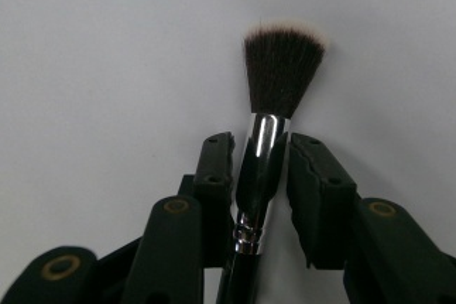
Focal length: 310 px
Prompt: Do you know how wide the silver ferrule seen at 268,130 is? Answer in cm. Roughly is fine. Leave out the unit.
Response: 1

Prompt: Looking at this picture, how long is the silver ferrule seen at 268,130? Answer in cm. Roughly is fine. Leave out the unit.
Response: 4

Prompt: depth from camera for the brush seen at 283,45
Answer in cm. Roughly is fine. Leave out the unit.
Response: 8

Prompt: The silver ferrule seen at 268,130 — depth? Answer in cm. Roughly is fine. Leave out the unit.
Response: 8

